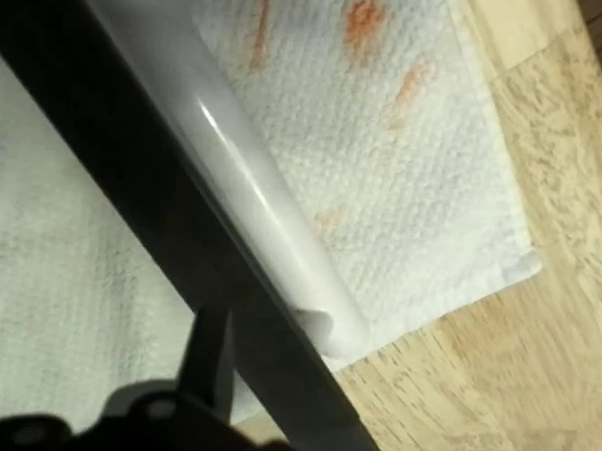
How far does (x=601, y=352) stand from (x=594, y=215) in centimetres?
7.6

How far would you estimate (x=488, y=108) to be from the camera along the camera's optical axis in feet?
0.932

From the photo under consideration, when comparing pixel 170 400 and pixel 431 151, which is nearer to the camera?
pixel 170 400

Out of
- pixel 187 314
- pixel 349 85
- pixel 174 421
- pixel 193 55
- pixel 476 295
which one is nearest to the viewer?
pixel 174 421

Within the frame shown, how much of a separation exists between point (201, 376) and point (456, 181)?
189 mm

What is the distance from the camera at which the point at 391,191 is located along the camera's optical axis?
290mm

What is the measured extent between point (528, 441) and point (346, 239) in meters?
0.157

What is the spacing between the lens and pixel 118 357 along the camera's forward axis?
0.971 feet

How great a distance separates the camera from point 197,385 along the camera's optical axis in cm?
12.5

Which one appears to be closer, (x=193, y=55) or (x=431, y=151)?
(x=193, y=55)

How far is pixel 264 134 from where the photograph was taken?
270mm

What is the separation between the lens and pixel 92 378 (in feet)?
0.982

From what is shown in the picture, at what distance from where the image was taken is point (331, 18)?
0.258 metres

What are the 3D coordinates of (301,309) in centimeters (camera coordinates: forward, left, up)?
(29.9, 0.0, -3.4)

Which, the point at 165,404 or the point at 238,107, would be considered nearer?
the point at 165,404

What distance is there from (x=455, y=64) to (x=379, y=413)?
16.3 centimetres

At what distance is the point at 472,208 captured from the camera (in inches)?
11.81

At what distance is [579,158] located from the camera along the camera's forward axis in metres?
0.304

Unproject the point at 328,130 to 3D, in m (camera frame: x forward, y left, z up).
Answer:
(0.275, -0.010, 0.035)

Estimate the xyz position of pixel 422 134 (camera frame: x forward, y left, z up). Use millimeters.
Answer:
(283, -46, 34)

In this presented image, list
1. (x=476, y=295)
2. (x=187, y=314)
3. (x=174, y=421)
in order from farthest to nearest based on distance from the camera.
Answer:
(x=476, y=295), (x=187, y=314), (x=174, y=421)

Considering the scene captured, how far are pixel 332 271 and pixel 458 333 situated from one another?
7.2 cm

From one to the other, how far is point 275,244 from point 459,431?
14.7cm
